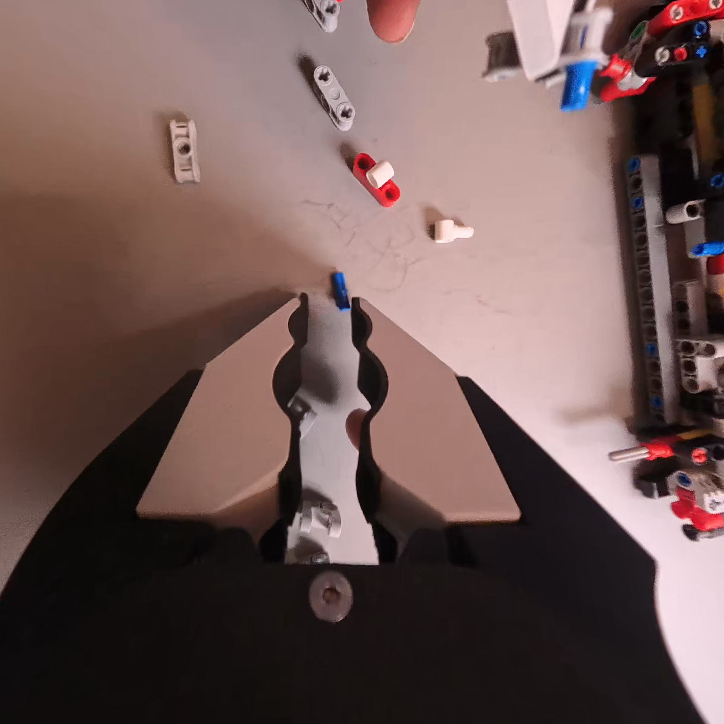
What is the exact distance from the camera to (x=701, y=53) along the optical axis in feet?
0.461

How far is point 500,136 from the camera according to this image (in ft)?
0.521

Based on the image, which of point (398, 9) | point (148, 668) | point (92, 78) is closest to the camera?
point (148, 668)

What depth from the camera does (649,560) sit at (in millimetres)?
197

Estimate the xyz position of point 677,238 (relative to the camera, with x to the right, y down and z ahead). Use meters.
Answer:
(0.141, -0.058, 0.177)

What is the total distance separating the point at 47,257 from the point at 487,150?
18.6 centimetres

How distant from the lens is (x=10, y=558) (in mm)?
147

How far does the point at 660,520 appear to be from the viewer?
19.8 centimetres

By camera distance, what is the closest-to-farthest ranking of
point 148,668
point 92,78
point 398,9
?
1. point 148,668
2. point 398,9
3. point 92,78

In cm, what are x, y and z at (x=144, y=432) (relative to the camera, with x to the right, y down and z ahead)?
(-4.6, 1.4, 7.6)

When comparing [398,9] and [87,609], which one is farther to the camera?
[398,9]

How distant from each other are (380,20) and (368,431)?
0.119 metres

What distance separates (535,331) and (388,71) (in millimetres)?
128

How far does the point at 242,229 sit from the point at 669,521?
0.241 m

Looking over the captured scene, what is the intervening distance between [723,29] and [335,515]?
0.744 ft

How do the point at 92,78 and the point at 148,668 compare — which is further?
the point at 92,78

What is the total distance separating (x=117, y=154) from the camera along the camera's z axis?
0.133 metres

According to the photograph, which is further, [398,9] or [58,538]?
[398,9]

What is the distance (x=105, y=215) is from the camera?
0.443 feet

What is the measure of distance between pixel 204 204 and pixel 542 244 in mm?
146

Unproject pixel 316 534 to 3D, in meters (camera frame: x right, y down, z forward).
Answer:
(-0.021, 0.074, 0.168)

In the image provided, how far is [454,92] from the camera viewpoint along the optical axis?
0.500 feet

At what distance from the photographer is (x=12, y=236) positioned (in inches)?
5.12
